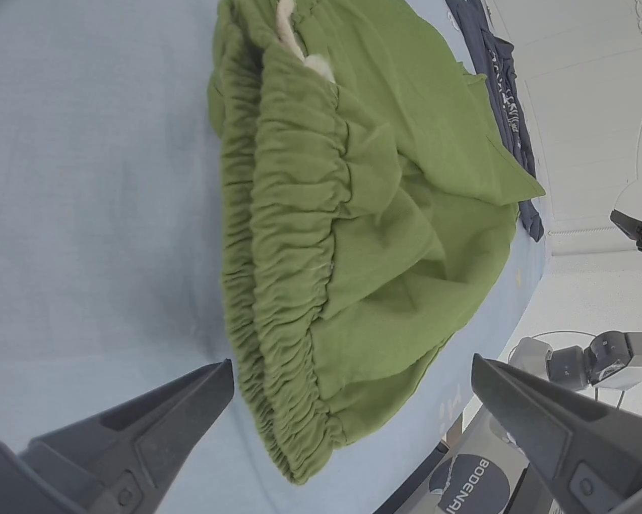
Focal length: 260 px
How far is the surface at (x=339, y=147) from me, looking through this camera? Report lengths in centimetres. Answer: Estimated at 7.8 centimetres.
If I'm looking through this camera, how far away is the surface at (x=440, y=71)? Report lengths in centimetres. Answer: The depth is 16.9 centimetres.
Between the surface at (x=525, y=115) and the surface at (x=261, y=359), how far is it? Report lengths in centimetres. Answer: It comes to 101.5 centimetres.
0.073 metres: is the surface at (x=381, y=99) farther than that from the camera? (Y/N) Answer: Y.
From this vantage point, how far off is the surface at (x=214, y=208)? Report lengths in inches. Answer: About 4.2 inches from the camera.
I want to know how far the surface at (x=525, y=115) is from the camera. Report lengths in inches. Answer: 24.9 inches, roughly.
